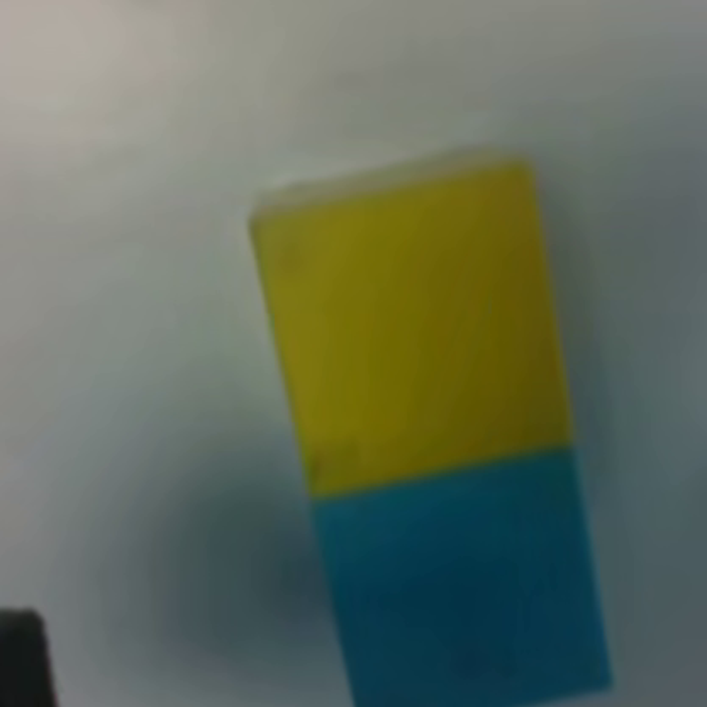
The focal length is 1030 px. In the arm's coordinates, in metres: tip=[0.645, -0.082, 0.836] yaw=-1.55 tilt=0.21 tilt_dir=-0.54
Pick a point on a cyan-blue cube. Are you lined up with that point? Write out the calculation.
Cyan-blue cube: pixel (460, 589)
Going straight down, the gripper lands at: (368, 543)
Error right in the image ≈ 0.014 m
Error up in the image ≈ -0.008 m
Image right, in the arm's axes = (cos(yaw), sin(yaw)) = (cos(-1.55), sin(-1.55)) = (0.021, -1.000)
Image up, in the arm's axes = (-sin(yaw), cos(yaw)) = (1.000, 0.021)
Move = error right × image right + error up × image up = 0.014 × (0.021, -1.000) + (-0.008) × (1.000, 0.021) = (-0.008, -0.014) m
New position = tip + move = (0.645, -0.082) + (-0.008, -0.014) = (0.637, -0.096) m
Distance to move = √((-0.008)² + (-0.014)²) = 0.016 m
Lined up (within 0.02 m)? 0.016 < 0.02, so yes
